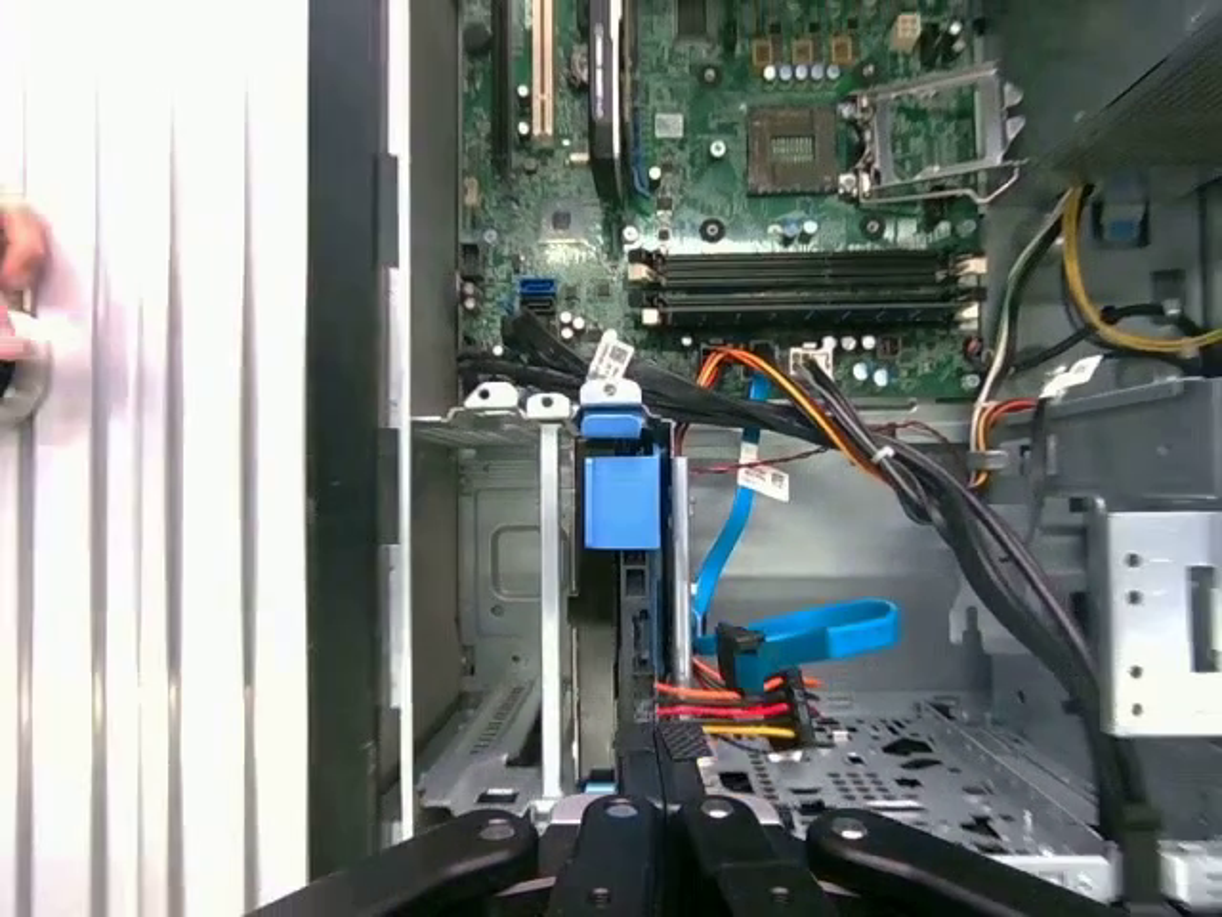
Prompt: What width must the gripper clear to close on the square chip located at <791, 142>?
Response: 4.0cm.

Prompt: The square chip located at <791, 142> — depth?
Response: 35.5cm.

